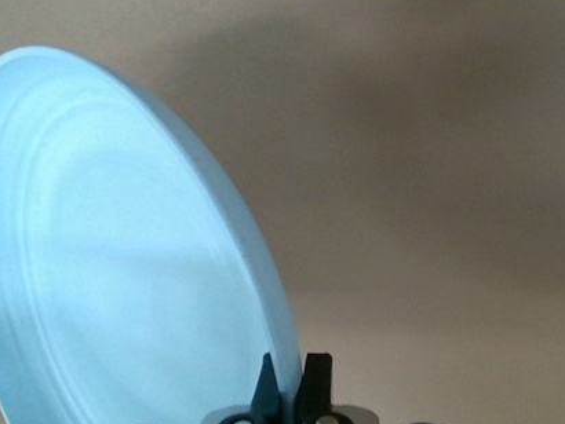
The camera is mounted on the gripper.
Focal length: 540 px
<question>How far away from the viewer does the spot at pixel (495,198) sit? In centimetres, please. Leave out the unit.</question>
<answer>32.6</answer>
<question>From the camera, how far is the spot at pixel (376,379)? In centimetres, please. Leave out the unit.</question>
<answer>44.1</answer>
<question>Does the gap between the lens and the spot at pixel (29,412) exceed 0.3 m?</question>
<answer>no</answer>
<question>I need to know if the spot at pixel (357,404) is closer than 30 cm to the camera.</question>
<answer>no</answer>
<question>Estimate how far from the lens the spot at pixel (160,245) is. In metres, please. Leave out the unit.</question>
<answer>0.197</answer>
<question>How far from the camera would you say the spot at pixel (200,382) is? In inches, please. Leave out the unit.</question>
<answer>8.1</answer>
